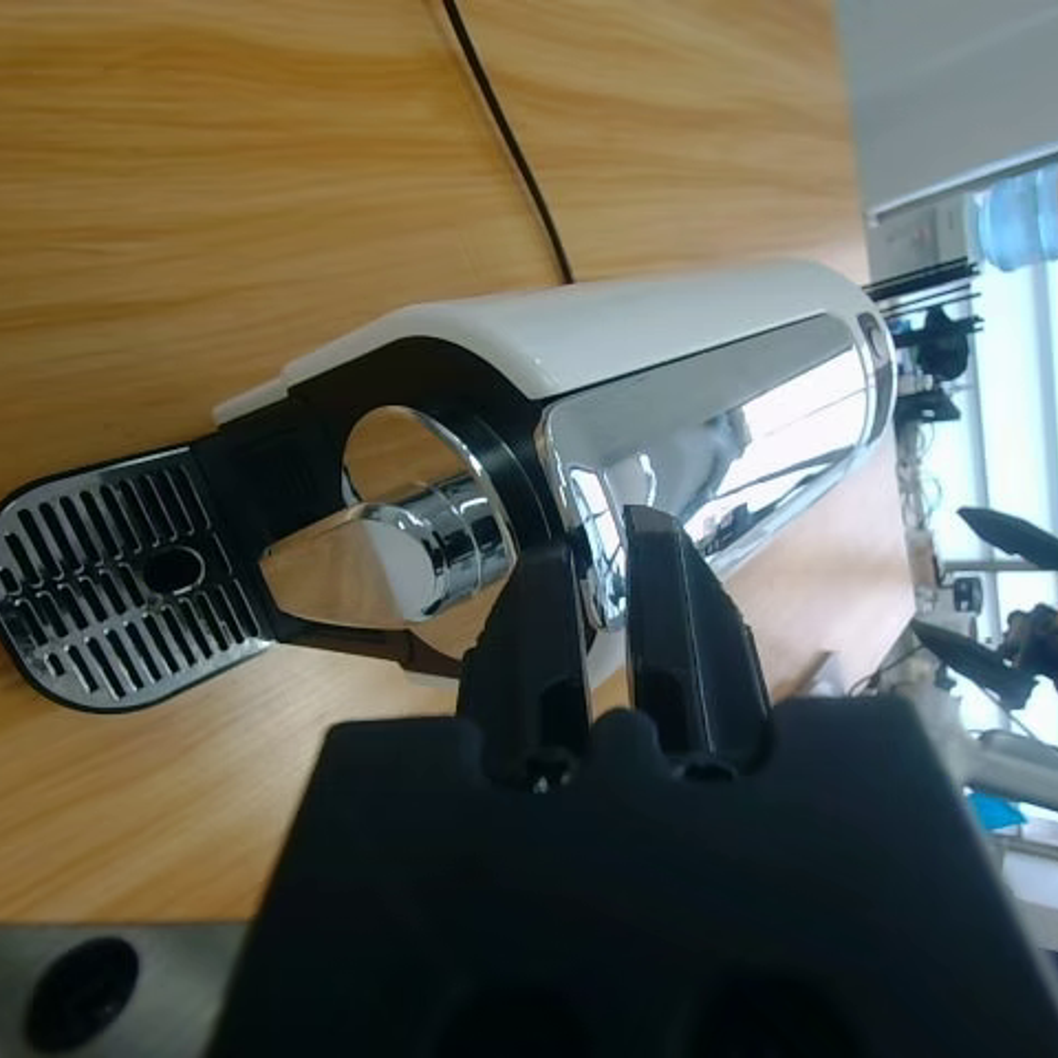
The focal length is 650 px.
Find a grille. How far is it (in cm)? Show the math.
Location: (115, 594)
Edge pixels: (65, 477), (162, 700)
Size in pixels = √((162 - 65)² + (700 - 477)²) = 243 px
Physical size ≈ 8.2 cm
Distance from the camera = focal length · physical size / size in pixels = 650 · 8.2 / 243 = 21.9 cm
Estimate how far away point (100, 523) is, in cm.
22.2
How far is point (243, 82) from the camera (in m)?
0.277
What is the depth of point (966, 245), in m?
1.870
